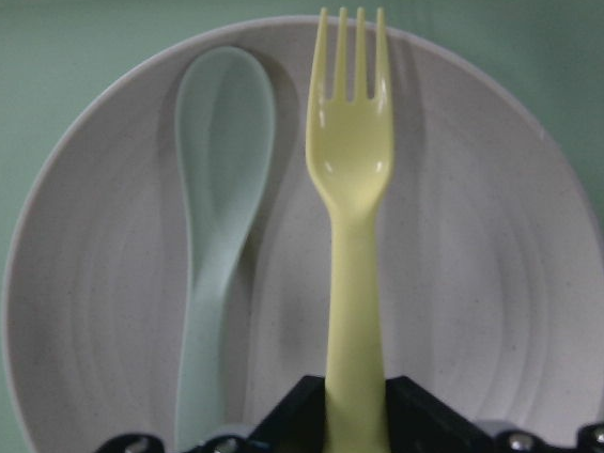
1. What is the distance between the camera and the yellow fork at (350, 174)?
0.164 m.
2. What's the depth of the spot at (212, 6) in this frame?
0.192 m.
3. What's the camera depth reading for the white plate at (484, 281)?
0.177 m.
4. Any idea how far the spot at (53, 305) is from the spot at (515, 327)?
0.163 m.
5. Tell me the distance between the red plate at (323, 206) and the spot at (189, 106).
Not visible.
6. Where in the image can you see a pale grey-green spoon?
(225, 174)
